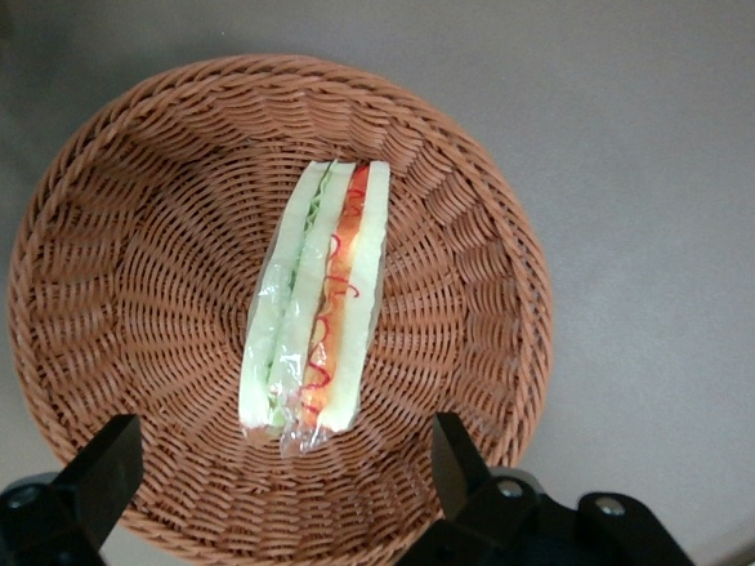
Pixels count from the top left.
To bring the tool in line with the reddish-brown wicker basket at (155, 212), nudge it left.
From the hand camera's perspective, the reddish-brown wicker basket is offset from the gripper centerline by 60 millimeters up.
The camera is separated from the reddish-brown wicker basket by 298 millimeters.
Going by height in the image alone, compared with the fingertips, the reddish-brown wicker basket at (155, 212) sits higher.
